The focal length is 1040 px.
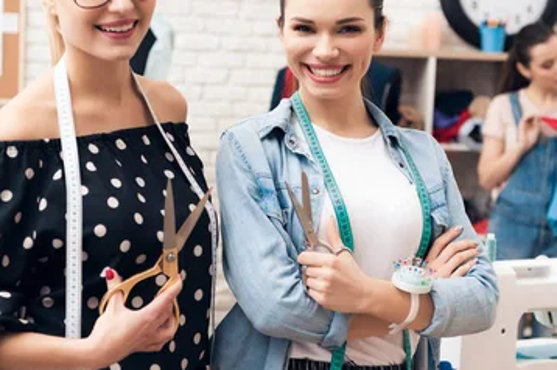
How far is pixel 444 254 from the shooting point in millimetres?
1843

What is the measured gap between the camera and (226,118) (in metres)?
5.29

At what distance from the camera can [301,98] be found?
192 centimetres

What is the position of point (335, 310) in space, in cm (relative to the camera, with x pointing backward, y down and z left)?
(-170, 21, -9)

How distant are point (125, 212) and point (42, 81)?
0.25 metres

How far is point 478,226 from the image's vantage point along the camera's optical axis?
5.15 meters

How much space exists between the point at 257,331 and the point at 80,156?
480mm

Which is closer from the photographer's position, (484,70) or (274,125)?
(274,125)

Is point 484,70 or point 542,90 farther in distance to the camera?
point 484,70

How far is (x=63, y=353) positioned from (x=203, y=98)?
387cm

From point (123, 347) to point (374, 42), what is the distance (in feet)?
2.46

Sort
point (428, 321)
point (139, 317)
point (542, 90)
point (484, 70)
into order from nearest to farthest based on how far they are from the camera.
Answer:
1. point (139, 317)
2. point (428, 321)
3. point (542, 90)
4. point (484, 70)

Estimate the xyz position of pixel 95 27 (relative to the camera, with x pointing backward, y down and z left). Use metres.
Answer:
(-1.55, -0.24, 0.27)

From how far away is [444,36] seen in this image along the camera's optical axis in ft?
17.8

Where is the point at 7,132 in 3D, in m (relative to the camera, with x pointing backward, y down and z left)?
(-1.49, -0.07, 0.39)

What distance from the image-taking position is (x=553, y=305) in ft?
7.90

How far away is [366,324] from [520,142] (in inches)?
111

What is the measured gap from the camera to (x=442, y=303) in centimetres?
177

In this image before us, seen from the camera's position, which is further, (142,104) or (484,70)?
(484,70)

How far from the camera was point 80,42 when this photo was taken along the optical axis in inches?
61.4

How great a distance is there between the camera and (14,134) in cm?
149

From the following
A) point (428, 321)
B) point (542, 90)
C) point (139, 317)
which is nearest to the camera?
point (139, 317)

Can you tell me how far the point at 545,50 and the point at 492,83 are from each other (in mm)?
1142
